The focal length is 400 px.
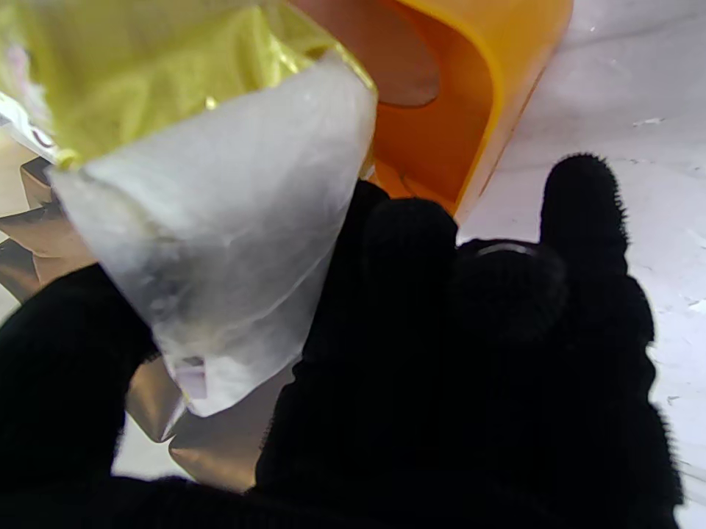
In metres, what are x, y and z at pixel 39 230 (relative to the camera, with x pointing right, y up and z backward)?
(-0.433, 0.047, -0.592)

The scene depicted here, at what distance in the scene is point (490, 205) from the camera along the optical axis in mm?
185

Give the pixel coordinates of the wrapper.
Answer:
(215, 242)

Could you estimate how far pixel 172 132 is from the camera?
3.43 inches

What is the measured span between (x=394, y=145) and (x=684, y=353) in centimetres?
16.8

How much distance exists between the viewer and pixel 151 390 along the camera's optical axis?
43.2 cm

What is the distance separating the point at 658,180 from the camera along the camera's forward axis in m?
0.130

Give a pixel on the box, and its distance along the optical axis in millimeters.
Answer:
(465, 111), 158 millimeters

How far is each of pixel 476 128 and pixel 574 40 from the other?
47mm

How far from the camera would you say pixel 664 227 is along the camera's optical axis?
13.9 centimetres

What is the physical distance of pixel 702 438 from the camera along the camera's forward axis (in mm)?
200

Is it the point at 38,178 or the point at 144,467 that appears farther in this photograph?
the point at 38,178

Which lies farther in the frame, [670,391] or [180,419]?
[180,419]

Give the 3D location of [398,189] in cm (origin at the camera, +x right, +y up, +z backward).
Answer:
(2.7, 4.3, -23.1)

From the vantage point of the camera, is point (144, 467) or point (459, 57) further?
point (144, 467)

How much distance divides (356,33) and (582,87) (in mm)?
95

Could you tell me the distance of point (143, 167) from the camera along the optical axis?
0.088m

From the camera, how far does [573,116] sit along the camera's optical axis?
0.441 ft

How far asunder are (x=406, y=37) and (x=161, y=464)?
40.8 centimetres
